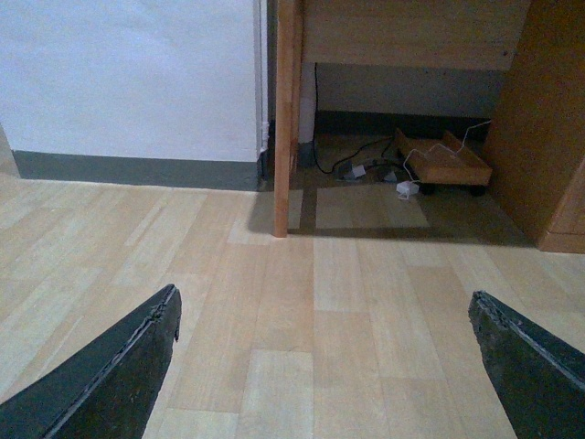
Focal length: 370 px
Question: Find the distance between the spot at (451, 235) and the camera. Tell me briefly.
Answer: 1.083 m from the camera.

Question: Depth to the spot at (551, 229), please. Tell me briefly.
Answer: The spot at (551, 229) sits about 1.014 m away.

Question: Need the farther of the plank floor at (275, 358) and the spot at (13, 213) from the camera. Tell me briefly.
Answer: The spot at (13, 213).

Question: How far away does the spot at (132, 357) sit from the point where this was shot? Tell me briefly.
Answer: Depth: 0.075 m.

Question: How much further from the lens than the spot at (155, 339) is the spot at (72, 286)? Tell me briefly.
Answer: Close to 0.774 m.

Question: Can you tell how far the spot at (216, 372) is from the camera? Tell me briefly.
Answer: Estimated at 0.664 m.

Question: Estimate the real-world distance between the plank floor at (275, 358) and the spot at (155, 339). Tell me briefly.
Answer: Straight line: 0.652 m.

